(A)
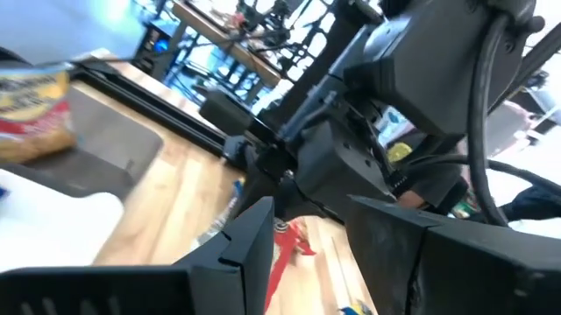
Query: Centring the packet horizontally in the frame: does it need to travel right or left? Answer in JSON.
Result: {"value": "right"}
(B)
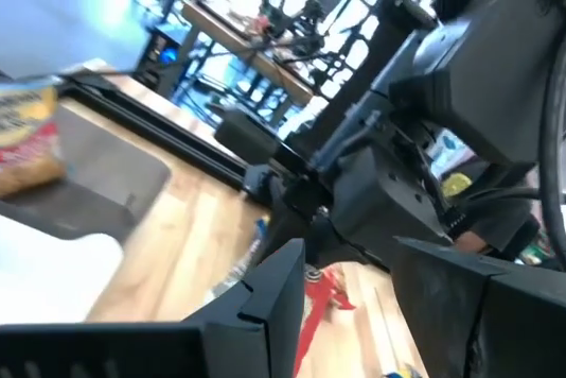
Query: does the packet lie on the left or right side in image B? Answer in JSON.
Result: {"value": "left"}
